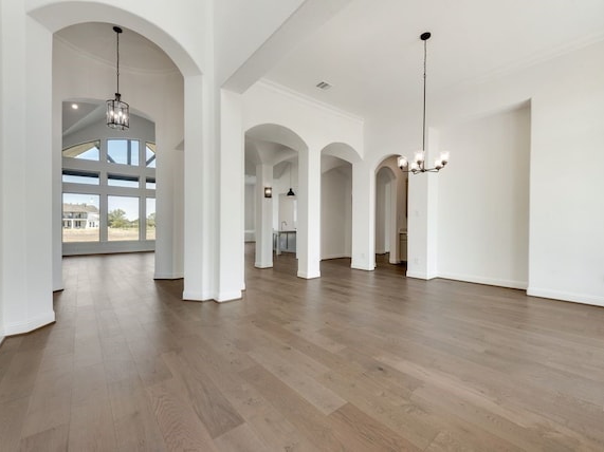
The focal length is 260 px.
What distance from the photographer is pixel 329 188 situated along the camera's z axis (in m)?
9.01

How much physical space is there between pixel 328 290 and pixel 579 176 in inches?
162

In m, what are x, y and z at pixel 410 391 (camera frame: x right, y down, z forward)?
(0.72, 1.10, 1.74)

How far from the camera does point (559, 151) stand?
13.4 feet

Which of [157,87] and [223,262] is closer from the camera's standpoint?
[223,262]

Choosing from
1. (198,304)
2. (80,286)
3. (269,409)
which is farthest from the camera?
(80,286)

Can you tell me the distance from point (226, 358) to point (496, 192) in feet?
18.0

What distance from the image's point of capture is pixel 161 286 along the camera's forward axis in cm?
457

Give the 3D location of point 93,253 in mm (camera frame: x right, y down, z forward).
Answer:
(-7430, 1001, 9195)

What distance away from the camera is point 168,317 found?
10.1 ft

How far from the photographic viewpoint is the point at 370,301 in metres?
3.84

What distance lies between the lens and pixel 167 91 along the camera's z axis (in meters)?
5.13

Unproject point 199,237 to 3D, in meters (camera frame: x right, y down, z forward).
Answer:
(-1.48, 0.16, 3.73)

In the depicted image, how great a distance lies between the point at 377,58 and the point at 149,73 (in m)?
4.24

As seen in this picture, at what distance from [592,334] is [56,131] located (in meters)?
7.48

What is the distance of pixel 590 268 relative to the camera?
3.82m

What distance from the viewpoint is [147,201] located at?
10316 millimetres

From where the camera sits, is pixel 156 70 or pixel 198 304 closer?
pixel 198 304

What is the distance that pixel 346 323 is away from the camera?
294 centimetres

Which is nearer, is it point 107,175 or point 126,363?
point 126,363

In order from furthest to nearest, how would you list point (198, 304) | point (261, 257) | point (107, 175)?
1. point (107, 175)
2. point (261, 257)
3. point (198, 304)

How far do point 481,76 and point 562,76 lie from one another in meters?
1.06

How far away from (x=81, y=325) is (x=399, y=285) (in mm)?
4723
